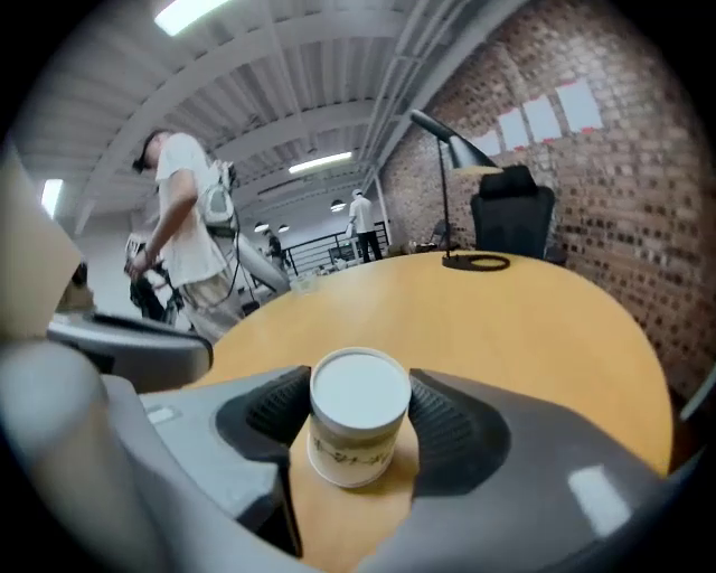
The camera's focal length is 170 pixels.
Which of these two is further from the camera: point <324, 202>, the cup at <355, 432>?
Point <324, 202>.
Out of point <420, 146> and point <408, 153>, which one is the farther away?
Point <408, 153>.
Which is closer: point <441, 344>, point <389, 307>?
Point <441, 344>.
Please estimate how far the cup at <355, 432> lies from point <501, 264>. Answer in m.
0.530 metres.
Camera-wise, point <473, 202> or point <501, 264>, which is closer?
Point <501, 264>.
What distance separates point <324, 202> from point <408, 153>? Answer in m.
2.715 metres.
